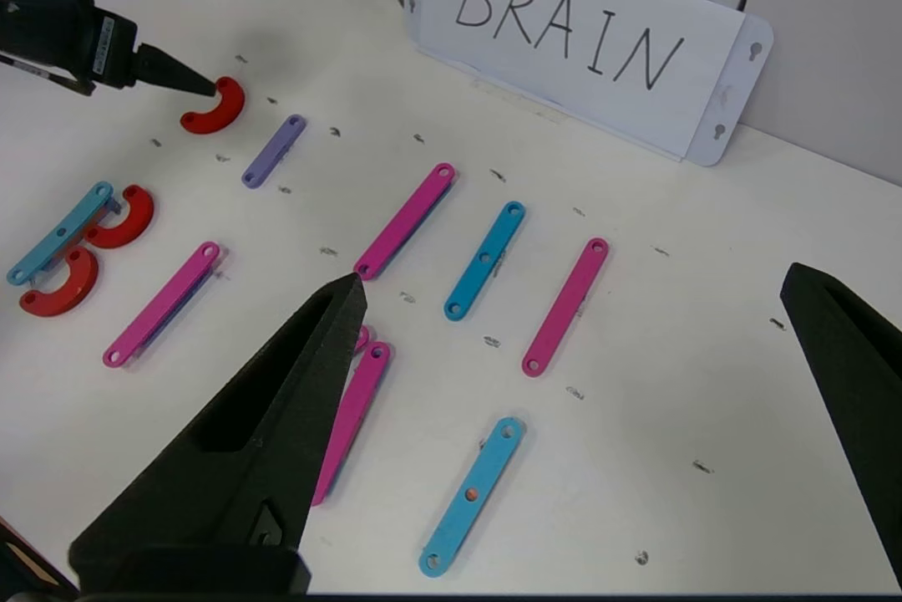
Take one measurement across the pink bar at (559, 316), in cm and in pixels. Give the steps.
Actual size ≈ 13.0 cm
Endpoints: (528, 375), (602, 239)
Size in pixels = √((602 - 528)² + (375 - 239)²) = 155 px
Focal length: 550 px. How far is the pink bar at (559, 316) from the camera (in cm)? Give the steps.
Distance = focal length · actual size / size in pixels = 550 · 13.0 / 155 = 46.1 cm
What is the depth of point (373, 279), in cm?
46.2
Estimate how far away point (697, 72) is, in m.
0.44
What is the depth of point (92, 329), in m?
0.47
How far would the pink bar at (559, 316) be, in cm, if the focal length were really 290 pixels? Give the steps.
Distance = focal length · actual size / size in pixels = 290 · 13.0 / 155 = 24.3 cm
